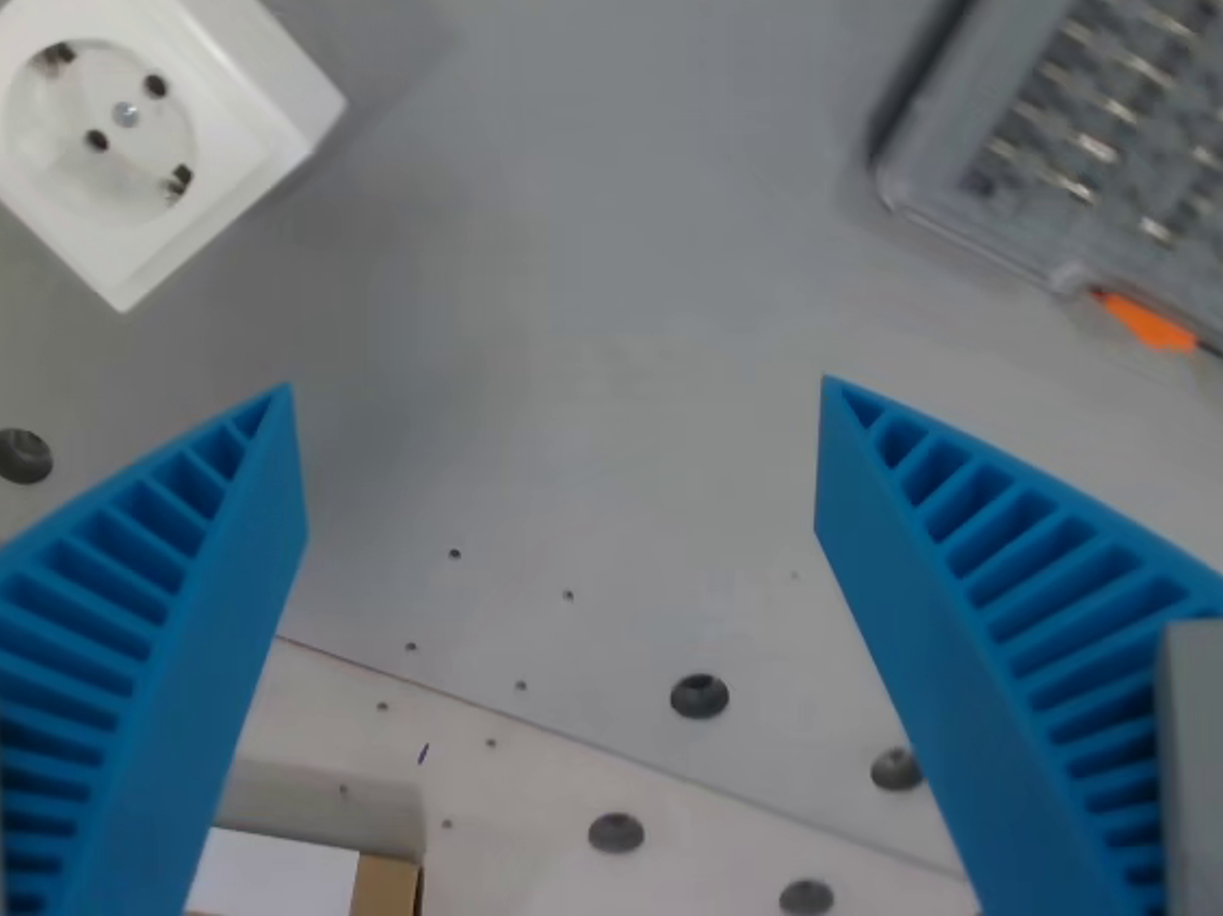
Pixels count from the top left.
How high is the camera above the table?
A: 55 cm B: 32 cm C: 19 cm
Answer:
B
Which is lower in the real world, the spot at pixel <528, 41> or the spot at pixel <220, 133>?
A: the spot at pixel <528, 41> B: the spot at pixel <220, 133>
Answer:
A
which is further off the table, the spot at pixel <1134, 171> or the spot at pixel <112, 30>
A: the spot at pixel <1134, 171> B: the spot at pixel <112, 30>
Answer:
B
